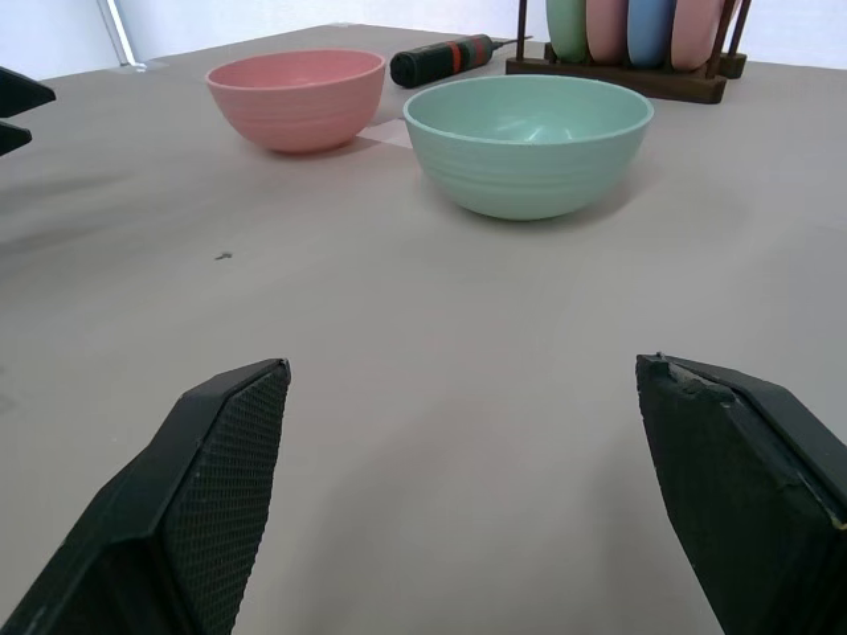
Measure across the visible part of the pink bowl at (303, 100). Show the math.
True span: about 11.1 cm
Opposite edges: (216, 100), (379, 100)
Span in pixels = 379 - 216 = 163 px
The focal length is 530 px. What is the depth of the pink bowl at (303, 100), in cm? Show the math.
Distance = focal length * true span / span in pixels = 530 * 11.1 / 163 = 36.1 cm
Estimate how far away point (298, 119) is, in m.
0.345
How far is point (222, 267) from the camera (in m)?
0.266
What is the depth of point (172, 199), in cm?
34.0
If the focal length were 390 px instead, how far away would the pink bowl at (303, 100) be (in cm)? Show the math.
Distance = focal length * true span / span in pixels = 390 * 11.1 / 163 = 26.6 cm
